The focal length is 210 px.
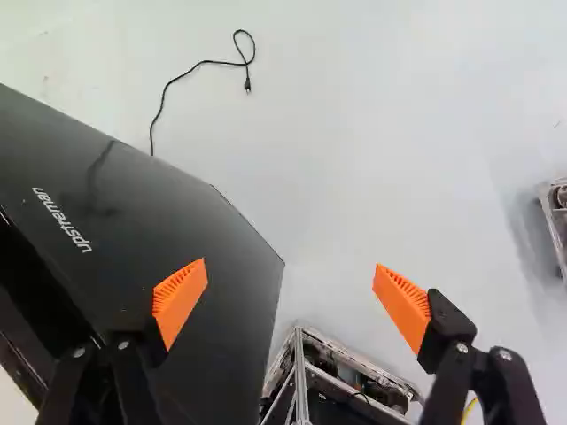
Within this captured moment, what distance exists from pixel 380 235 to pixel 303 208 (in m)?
0.356

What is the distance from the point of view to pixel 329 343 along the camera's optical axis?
847 mm

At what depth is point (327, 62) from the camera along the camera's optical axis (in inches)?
37.34

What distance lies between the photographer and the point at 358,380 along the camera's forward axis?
0.825 meters

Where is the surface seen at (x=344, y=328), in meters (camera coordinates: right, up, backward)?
(0.220, -0.459, -0.919)

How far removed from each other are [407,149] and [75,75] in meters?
1.551

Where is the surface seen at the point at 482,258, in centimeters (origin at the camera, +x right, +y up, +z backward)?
(83.8, -16.1, -93.5)

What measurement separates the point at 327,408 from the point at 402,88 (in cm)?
122.7

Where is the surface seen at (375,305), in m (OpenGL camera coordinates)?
(0.356, -0.362, -0.924)

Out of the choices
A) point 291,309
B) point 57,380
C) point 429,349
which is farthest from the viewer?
point 291,309

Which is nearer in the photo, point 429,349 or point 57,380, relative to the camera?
point 57,380

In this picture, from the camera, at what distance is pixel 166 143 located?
3.061ft

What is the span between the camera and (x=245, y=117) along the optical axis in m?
0.939

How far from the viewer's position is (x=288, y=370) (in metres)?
0.809

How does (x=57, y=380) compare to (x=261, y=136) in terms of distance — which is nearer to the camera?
(x=57, y=380)

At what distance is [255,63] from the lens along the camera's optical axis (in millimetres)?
945

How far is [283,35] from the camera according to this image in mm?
949

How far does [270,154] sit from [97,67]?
897mm

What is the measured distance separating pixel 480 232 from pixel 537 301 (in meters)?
0.417

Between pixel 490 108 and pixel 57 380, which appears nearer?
pixel 57 380

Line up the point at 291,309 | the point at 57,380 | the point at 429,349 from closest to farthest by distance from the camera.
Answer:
the point at 57,380 < the point at 429,349 < the point at 291,309

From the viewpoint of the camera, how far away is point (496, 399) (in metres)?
0.092

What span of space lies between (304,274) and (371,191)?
466 mm
